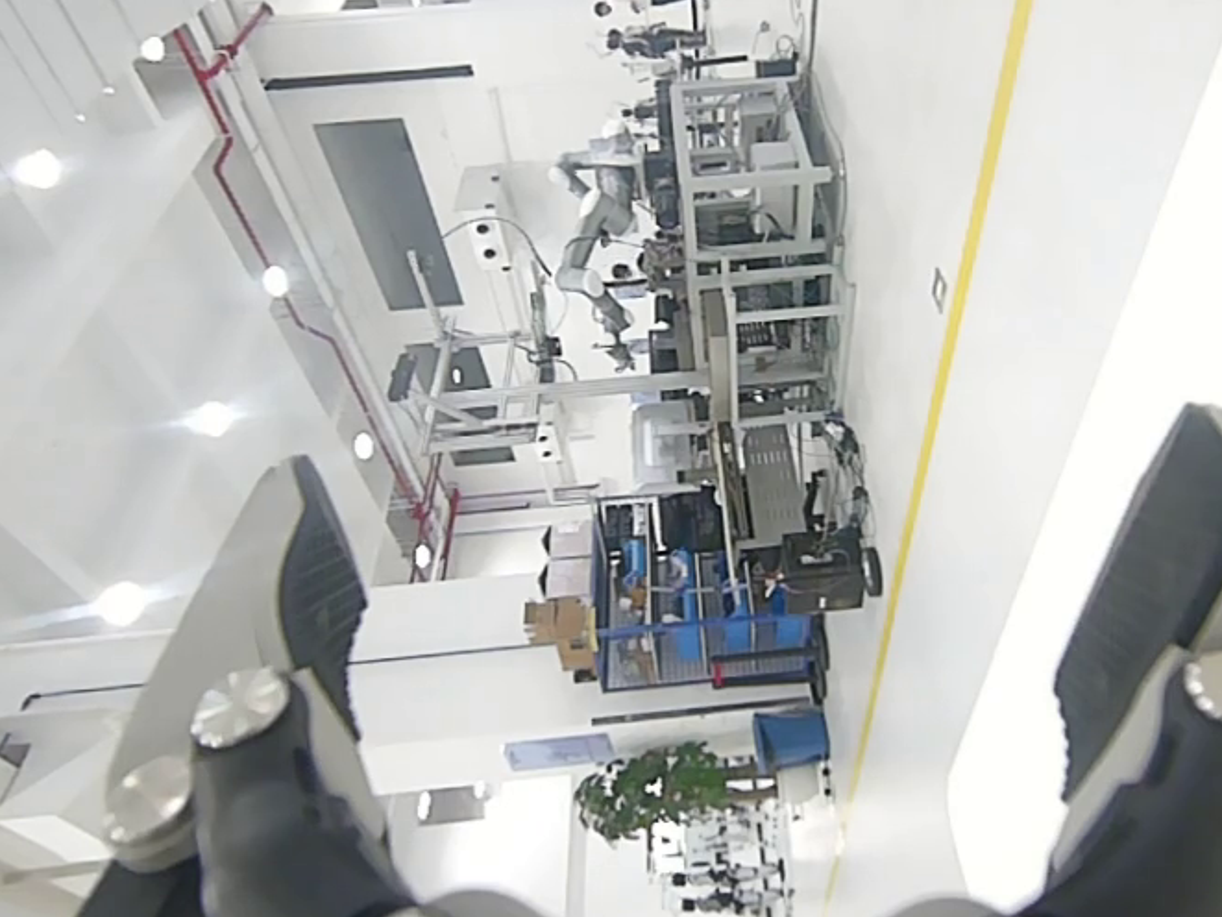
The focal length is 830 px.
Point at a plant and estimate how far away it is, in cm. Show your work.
Location: (675, 781)
Edges: (579, 814), (725, 765)
Span in the image = sqrt((725 - 579)**2 + (814 - 765)**2) = 154 px
Physical span ~ 111.2 cm
Distance = focal length * physical span / span in the image = 830 * 111.2 / 154 = 599.3 cm
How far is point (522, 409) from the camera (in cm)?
485.6
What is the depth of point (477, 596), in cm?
615.8
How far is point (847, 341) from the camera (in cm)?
428.6
